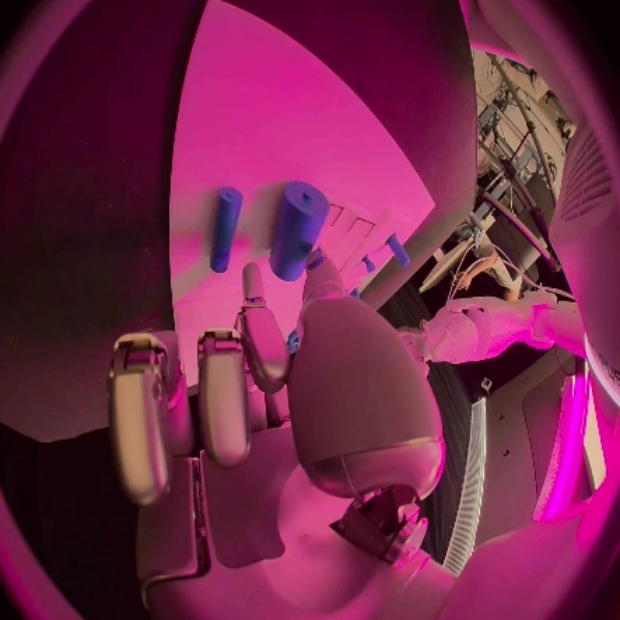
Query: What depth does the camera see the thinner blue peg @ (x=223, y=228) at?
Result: approx. 4.0 inches
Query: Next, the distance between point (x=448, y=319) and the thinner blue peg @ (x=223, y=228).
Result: approx. 18.0 inches
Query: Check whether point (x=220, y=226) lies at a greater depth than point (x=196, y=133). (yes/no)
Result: yes
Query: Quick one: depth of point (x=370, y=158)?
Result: approx. 5.6 inches
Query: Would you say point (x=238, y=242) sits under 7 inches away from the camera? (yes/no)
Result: yes
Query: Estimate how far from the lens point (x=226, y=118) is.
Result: approx. 2.7 inches
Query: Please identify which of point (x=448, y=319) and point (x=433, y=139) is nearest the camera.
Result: point (x=433, y=139)
